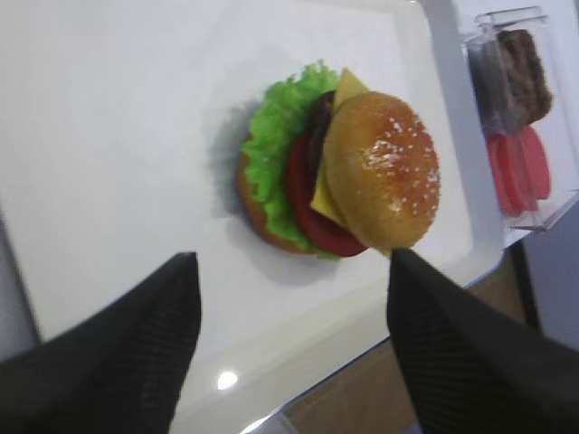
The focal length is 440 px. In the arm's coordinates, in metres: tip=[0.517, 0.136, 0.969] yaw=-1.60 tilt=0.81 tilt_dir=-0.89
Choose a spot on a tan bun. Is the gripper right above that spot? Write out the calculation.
Tan bun: pixel (381, 160)
Spot straight below the gripper: (133, 279)
Error right in the picture ~ 0.096 m
Error up in the picture ~ 0.058 m
Picture right, in the arm's axes = (cos(yaw), sin(yaw)) = (cos(-1.60), sin(-1.60)) = (-0.029, -1.000)
Picture up, in the arm's axes = (-sin(yaw), cos(yaw)) = (1.000, -0.029)
Move = error right * picture right + error up * picture up = 0.096 * (-0.029, -1.000) + 0.058 * (1.000, -0.029) = (0.055, -0.098) m
New position = tip + move = (0.517, 0.136) + (0.055, -0.098) = (0.572, 0.038) m
Distance to move = sqrt(0.055**2 + (-0.098)**2) = 0.112 m
Lined up (within 0.02 m)? 0.112 >= 0.02, so no
